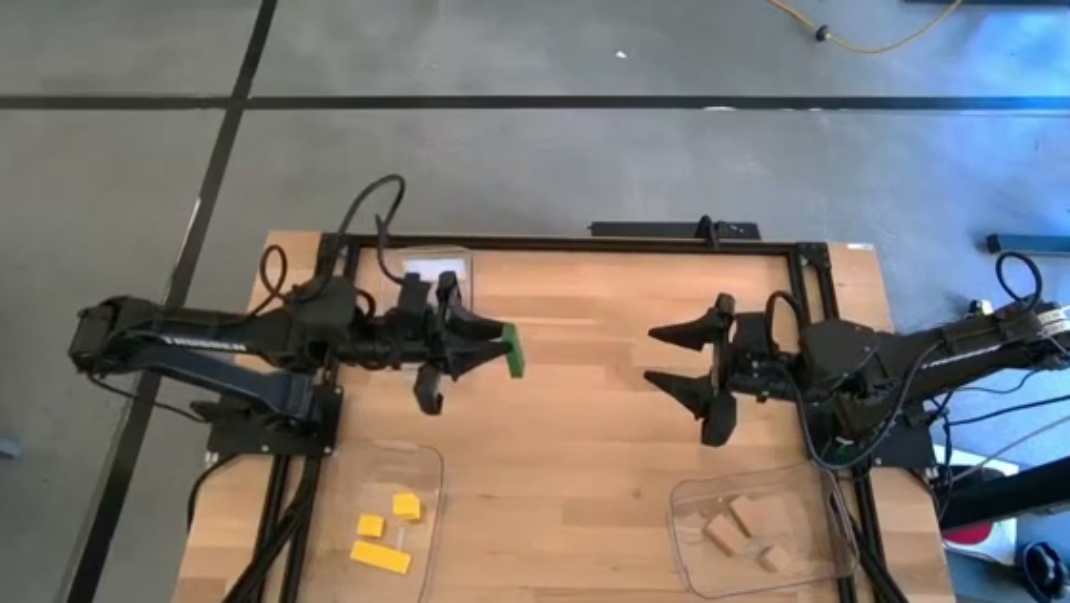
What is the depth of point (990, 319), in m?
0.69
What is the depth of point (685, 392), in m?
0.69
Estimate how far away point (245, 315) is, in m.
0.71
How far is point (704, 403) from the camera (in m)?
0.66
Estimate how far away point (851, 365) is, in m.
0.60
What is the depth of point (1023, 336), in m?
0.68
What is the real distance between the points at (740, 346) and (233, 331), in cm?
56.9
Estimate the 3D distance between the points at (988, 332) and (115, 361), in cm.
100.4
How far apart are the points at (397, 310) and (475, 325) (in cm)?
10.1
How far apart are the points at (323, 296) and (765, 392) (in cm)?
49.3
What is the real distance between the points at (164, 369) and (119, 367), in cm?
6.5
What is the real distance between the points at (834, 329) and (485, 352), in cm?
37.3
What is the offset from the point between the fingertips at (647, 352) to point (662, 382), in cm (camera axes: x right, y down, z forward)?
1.4, 3.4, -2.6
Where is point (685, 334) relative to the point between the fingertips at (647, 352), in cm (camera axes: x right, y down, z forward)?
4.8, -2.0, 1.6
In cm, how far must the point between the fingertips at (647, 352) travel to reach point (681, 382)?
5.9
